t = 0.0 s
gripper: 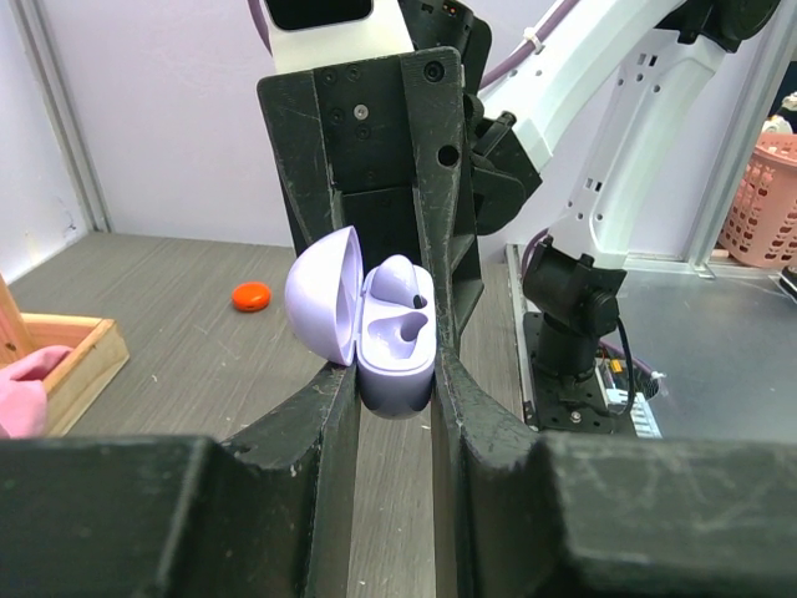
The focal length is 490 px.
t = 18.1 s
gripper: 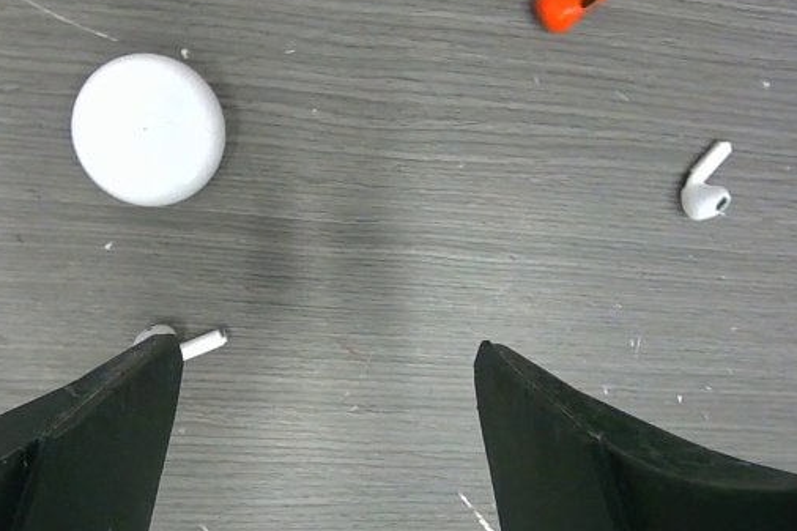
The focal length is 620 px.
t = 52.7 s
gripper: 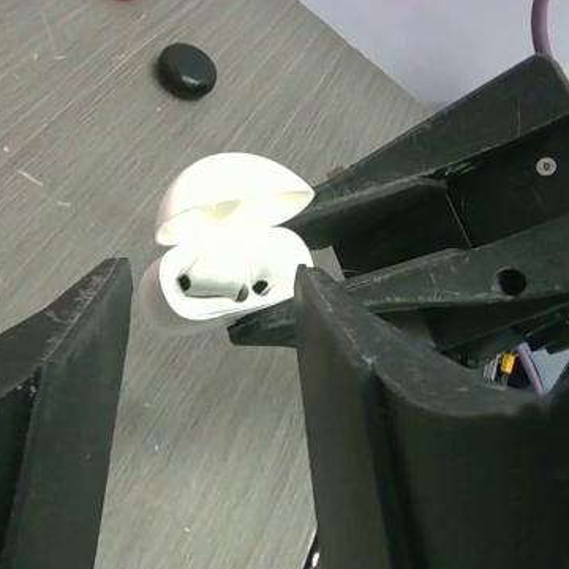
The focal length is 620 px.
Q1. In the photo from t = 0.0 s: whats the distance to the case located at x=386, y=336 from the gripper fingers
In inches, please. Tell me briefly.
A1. Looks like 0.9 inches.

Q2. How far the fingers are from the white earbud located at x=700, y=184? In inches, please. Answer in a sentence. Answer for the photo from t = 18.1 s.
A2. It's 7.0 inches.

